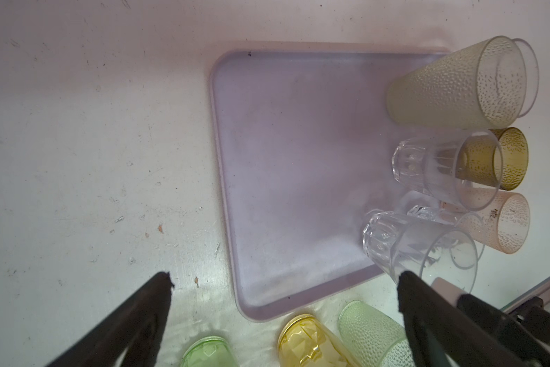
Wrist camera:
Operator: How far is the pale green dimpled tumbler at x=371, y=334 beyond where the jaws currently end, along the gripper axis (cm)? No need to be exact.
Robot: 8
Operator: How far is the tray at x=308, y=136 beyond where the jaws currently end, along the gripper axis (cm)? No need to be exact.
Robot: 19
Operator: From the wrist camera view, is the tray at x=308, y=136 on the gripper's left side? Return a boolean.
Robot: False
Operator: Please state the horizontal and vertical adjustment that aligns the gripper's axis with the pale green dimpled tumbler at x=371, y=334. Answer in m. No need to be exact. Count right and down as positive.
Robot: 0.10, 0.19
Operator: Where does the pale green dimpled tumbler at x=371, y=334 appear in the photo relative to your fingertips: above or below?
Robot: Below
